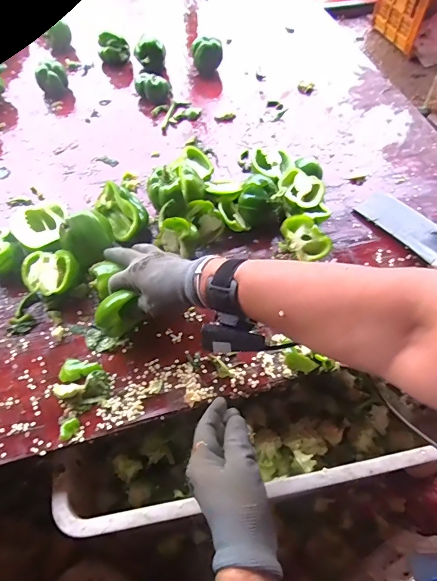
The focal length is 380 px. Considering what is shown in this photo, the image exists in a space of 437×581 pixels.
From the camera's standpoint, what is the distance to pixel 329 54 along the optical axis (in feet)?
2.735

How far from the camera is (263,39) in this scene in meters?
0.851

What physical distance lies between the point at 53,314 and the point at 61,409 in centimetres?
12.6

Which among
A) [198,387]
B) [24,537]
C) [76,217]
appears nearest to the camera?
[198,387]

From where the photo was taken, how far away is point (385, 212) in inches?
22.99

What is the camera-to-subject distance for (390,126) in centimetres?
71.1

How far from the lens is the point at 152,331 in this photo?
1.587 feet

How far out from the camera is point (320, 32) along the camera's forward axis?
0.899 metres

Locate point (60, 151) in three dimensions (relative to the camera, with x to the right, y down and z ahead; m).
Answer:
(-0.276, -0.243, 0.657)

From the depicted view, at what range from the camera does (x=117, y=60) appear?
0.797 meters

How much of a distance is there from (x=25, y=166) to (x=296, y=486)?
2.096ft

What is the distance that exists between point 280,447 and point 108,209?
41.2cm

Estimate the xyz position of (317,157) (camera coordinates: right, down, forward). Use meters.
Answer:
(0.174, -0.234, 0.659)

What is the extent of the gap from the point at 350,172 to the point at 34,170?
1.757 ft

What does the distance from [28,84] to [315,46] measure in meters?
0.633

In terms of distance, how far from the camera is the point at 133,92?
0.755 m

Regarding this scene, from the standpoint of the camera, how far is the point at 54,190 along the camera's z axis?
1.991 ft

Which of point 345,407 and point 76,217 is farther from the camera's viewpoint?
point 345,407

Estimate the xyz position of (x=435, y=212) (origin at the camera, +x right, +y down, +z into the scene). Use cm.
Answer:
(34.7, -12.5, 59.9)

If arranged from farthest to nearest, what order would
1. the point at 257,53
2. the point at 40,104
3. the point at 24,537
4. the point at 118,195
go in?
the point at 257,53 → the point at 40,104 → the point at 24,537 → the point at 118,195

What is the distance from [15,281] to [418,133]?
0.732 m

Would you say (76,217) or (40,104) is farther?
(40,104)
